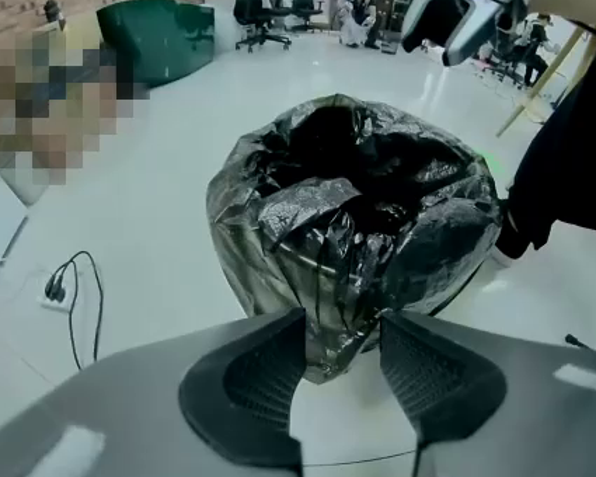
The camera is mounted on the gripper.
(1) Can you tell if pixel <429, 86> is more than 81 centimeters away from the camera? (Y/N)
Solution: Y
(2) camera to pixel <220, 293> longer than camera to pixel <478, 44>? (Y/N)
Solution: Y
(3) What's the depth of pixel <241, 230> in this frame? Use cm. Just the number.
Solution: 13.7
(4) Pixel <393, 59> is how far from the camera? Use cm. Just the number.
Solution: 162.6
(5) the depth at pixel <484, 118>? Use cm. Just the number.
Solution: 87.2
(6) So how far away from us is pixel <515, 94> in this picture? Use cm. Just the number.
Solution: 128.7
